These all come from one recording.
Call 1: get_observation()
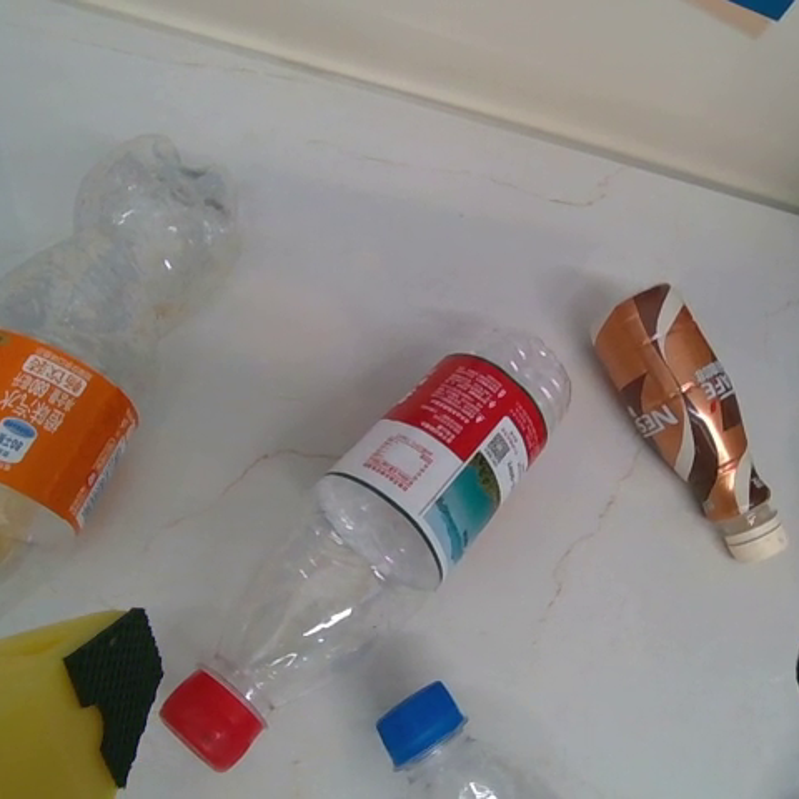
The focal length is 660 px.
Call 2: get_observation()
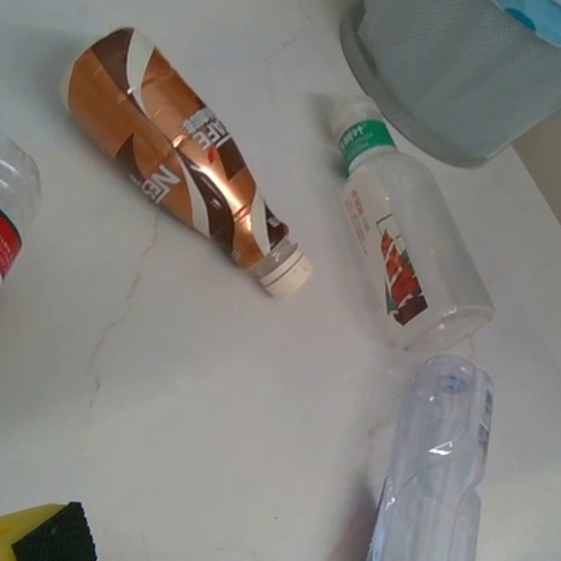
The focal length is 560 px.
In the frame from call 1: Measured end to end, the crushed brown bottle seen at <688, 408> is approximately 16.3 cm.
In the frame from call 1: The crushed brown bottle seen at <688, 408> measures 5.3 cm across.
